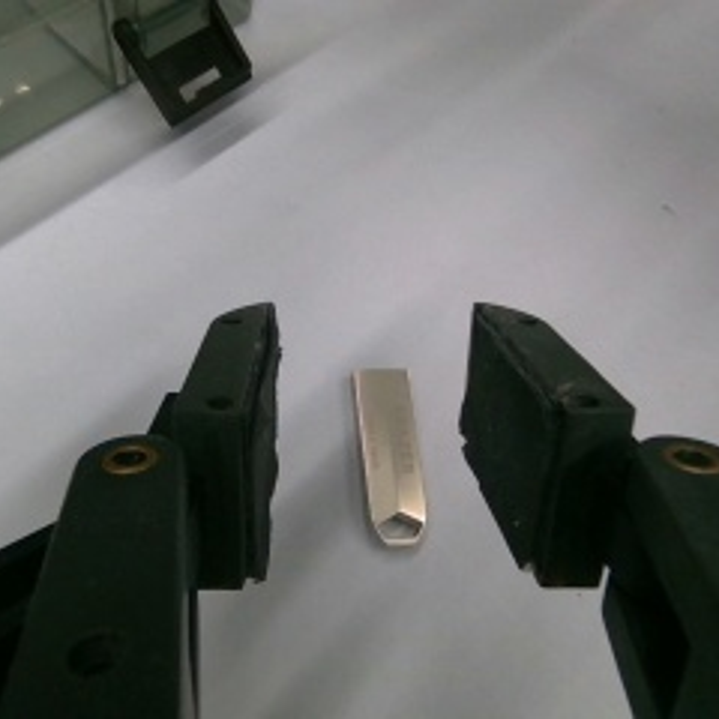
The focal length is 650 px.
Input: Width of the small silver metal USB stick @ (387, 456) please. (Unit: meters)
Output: 0.012 m
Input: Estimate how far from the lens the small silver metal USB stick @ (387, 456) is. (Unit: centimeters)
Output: 13.8 cm
